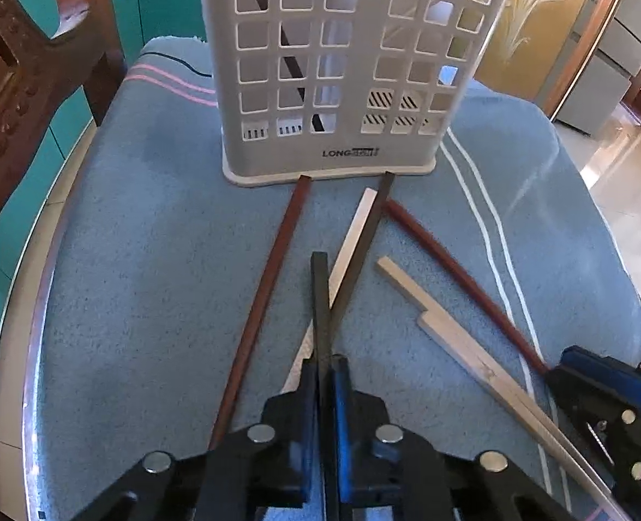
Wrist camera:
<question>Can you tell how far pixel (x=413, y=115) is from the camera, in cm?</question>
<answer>Somewhere near 16.3 centimetres.</answer>
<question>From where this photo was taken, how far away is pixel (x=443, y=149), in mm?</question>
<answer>It's about 211 millimetres away.</answer>
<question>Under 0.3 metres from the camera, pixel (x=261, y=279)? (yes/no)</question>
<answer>yes</answer>
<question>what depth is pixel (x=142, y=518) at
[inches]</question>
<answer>Pixel (x=142, y=518) sits about 1.7 inches away.</answer>
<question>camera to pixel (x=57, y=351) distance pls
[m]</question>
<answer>0.107 metres, roughly.</answer>
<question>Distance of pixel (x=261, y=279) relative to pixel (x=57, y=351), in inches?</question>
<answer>The distance is about 3.9 inches.</answer>
